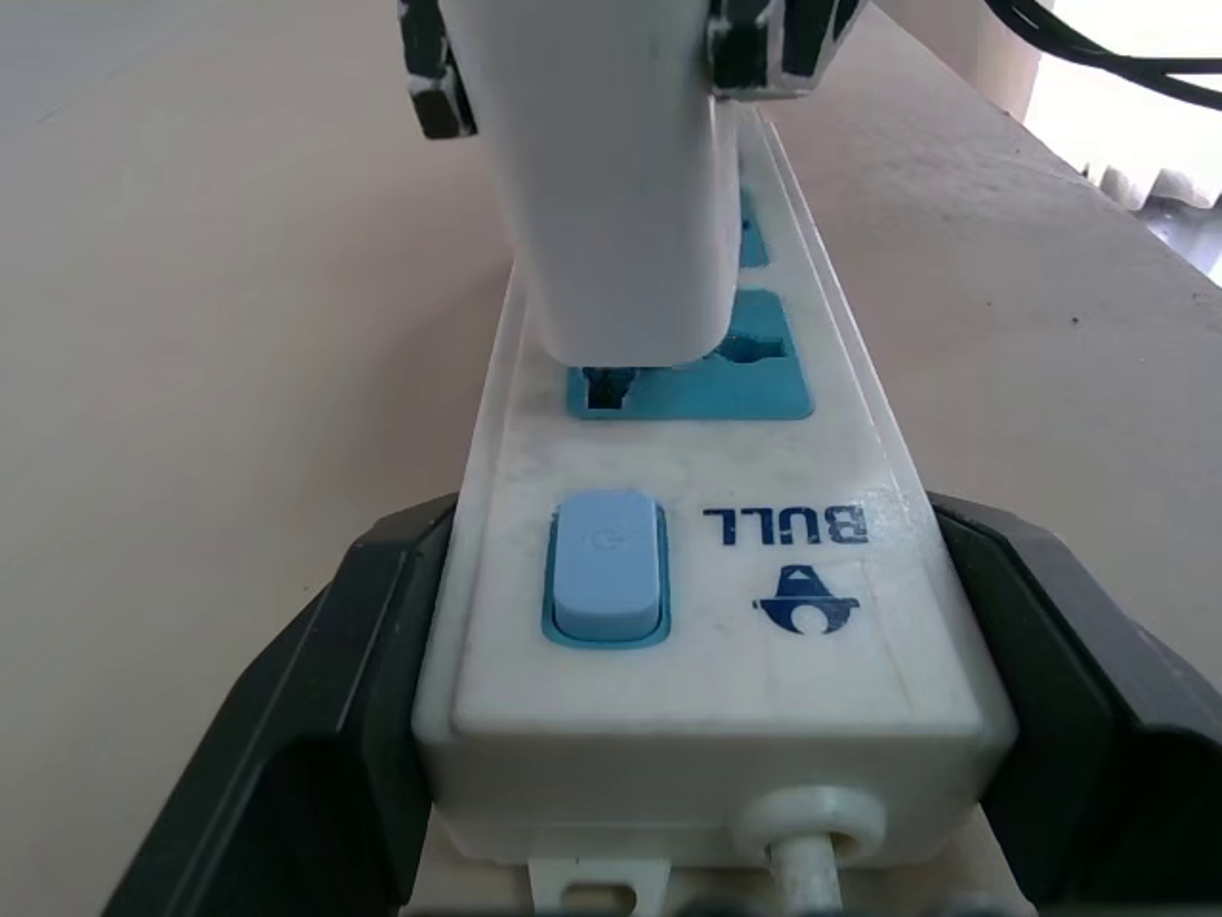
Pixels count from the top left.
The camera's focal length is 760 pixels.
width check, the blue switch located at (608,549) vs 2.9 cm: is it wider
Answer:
No.
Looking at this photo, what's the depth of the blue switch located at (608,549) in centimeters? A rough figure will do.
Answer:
8 cm.
